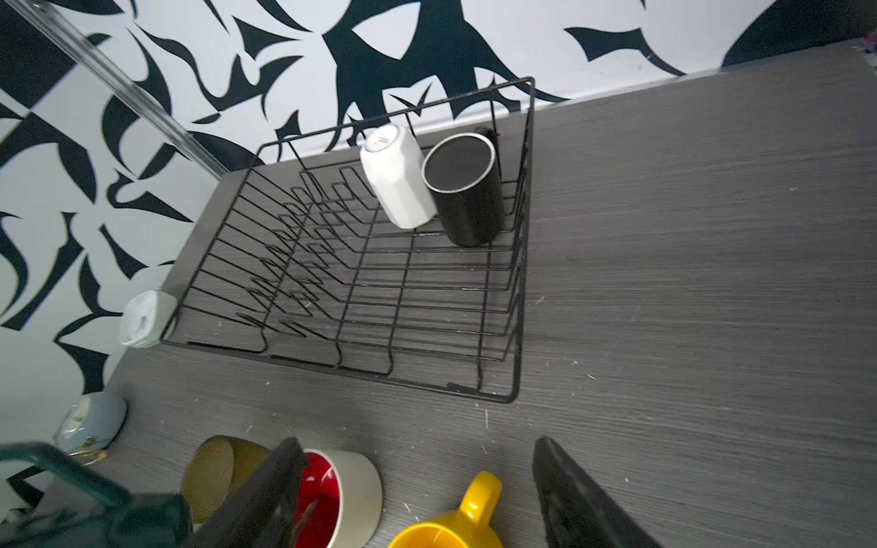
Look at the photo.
(1) From the camera's perspective, should a hand pushing the black mug at pixel (461, 164) sideways toward the gripper start on its right or left side?
Solution: right
(2) If the items were numbered upward starting from the bottom of the picture, which of the black mug at pixel (461, 164) or the yellow ceramic mug at pixel (455, 529) gets the larger number?
Solution: the black mug
(3) Which of the black mug at pixel (461, 164) or the yellow ceramic mug at pixel (455, 529) survives longer if the picture is cropped upward from its bottom?
Solution: the black mug
